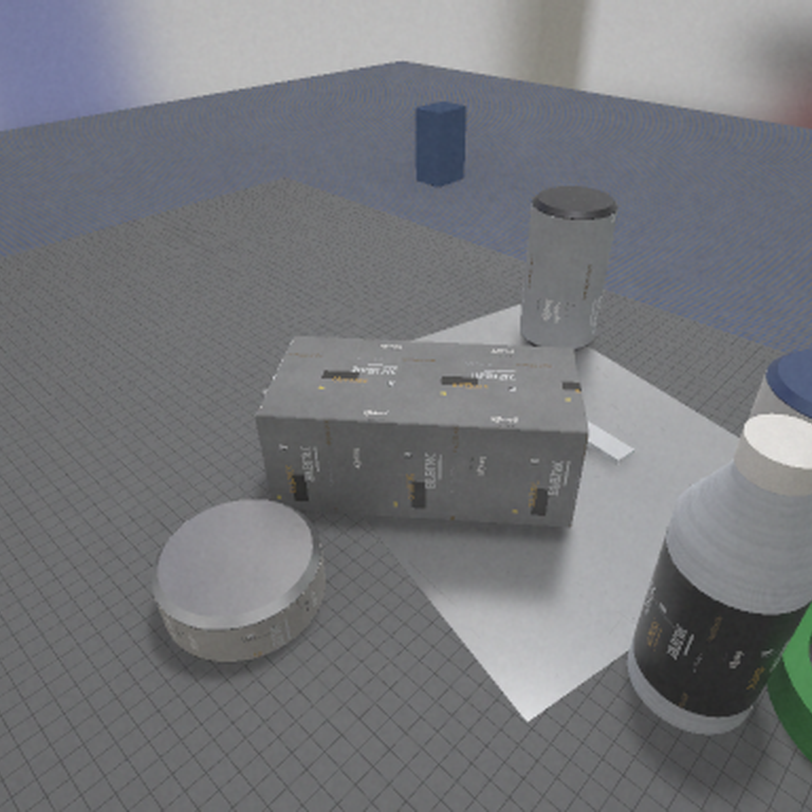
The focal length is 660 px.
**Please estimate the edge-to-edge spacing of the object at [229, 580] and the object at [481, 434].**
0.021 m

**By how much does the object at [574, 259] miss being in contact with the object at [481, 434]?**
0.112 m

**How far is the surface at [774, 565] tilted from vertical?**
29 deg

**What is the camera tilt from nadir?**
54 deg

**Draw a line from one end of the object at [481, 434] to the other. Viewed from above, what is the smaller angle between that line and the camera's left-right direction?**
6 deg

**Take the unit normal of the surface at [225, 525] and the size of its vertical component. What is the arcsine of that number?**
90 deg

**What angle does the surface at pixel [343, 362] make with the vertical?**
90 deg

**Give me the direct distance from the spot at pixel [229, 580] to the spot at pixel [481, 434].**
0.149 m

